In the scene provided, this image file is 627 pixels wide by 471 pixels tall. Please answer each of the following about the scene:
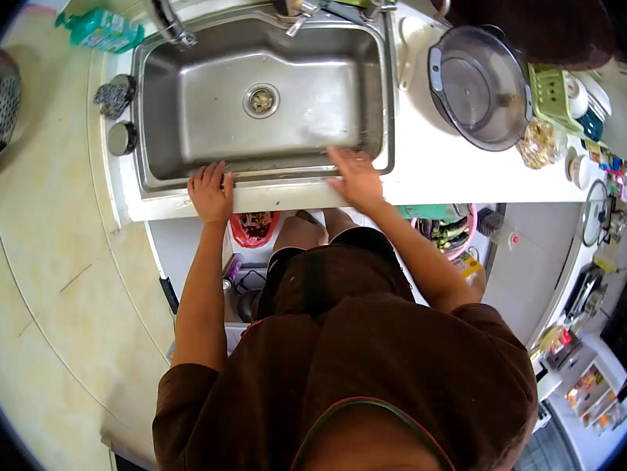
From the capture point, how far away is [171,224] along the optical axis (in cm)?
59.6

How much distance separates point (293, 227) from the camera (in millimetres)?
834

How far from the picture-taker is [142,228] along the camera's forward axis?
57.4 cm

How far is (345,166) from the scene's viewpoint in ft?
1.557

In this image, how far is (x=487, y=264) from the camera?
5.004 feet

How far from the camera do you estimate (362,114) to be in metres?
0.592

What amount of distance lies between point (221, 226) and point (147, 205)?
0.808 feet

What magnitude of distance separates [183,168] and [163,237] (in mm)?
219

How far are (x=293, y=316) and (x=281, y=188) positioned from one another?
0.980ft

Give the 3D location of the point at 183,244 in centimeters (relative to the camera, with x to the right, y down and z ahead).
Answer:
(-37.9, 3.1, 62.8)

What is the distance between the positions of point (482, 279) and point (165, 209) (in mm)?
1770

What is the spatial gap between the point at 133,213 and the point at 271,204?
15.33 inches

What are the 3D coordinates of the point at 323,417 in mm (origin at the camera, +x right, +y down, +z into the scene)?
(7, 146, 152)

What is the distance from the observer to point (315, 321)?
27.3 centimetres

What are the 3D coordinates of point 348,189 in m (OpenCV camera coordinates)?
(0.070, -0.091, 0.475)

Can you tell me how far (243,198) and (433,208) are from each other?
666 mm

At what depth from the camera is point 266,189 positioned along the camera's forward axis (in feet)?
1.656

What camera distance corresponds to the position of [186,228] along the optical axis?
0.608 metres
